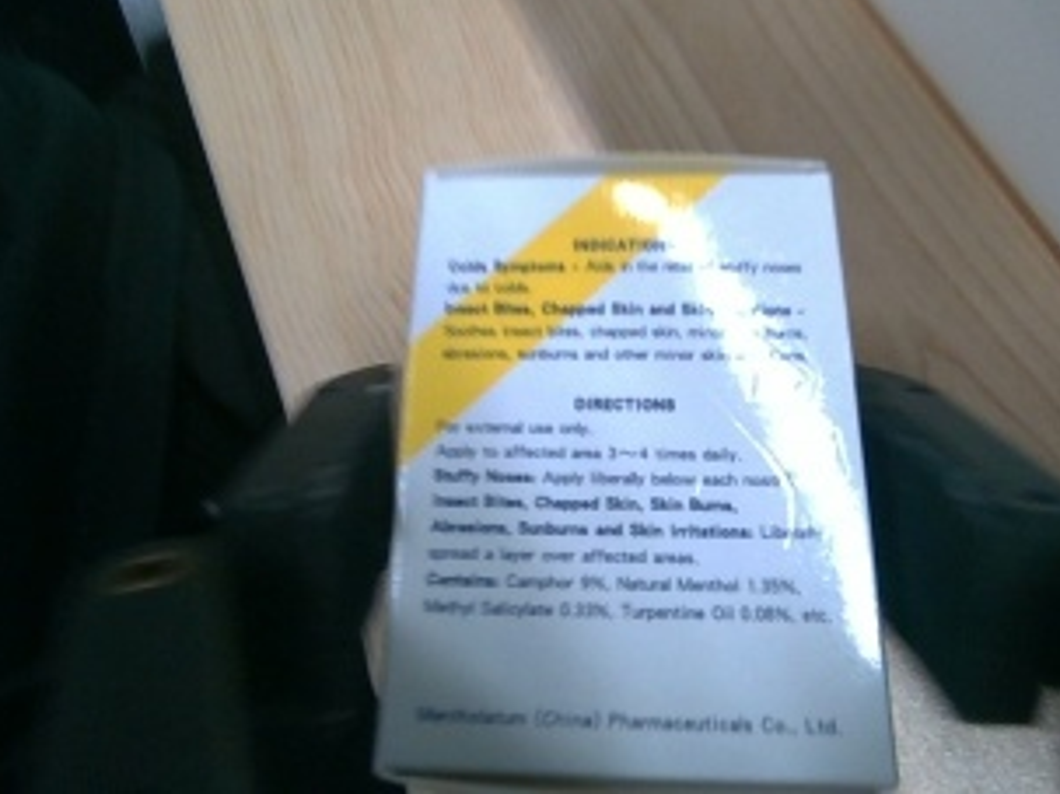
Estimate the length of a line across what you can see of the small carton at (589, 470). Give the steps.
Physical span ~ 3.9 cm
Endpoints: (400, 468), (862, 475)
Apparent span = sqrt((862 - 400)**2 + (475 - 468)**2) = 462 px
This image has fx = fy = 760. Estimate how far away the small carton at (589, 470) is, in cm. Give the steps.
Depth = focal length * physical span / apparent span = 760 * 3.9 / 462 = 6.4 cm
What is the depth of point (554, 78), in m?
0.145
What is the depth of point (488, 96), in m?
0.145
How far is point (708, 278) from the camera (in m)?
0.076
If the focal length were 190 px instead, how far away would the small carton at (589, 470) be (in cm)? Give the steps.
Depth = focal length * physical span / apparent span = 190 * 3.9 / 462 = 1.6 cm
